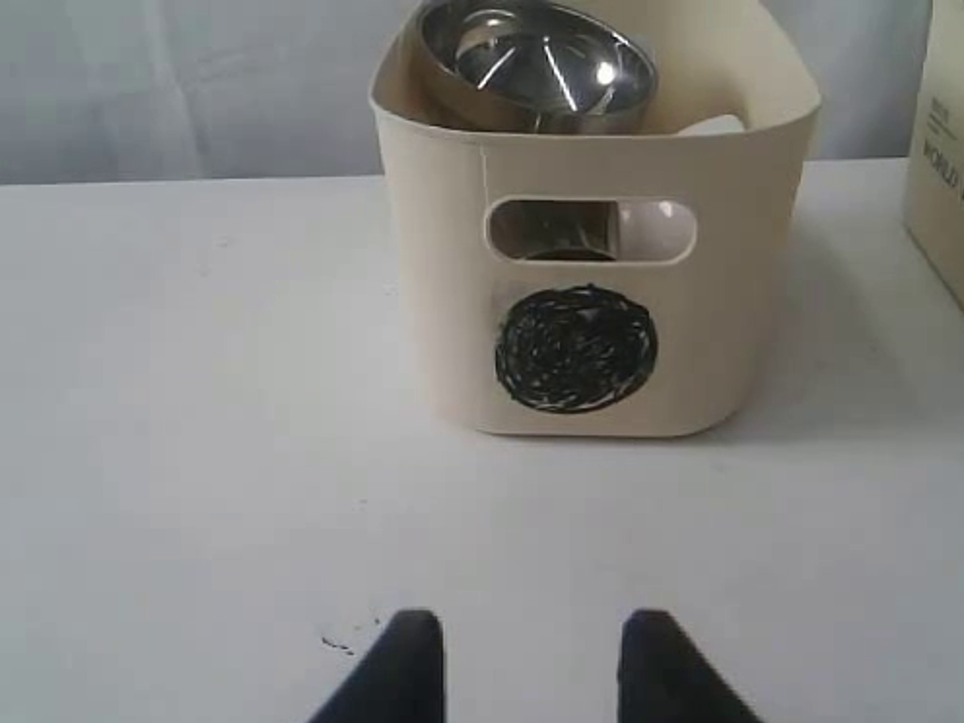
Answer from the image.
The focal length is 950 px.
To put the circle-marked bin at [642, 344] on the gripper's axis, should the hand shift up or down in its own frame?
Go down.

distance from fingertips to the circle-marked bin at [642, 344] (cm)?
Approximately 28.0 centimeters.

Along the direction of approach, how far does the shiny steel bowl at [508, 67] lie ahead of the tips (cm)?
41.3 centimeters from the fingertips.

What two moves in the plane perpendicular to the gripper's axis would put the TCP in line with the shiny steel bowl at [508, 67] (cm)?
Move 0.8 centimeters left and 7.0 centimeters up.

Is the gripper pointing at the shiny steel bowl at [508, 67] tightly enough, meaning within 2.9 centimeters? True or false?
False

